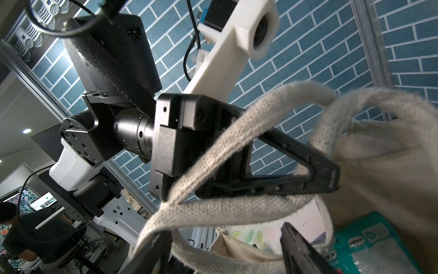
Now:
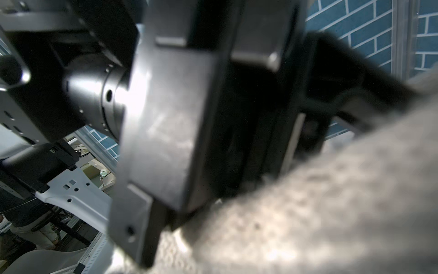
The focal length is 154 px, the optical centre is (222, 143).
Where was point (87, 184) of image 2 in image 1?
[128, 209]
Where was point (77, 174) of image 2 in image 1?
[121, 201]
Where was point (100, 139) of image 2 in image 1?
[128, 172]
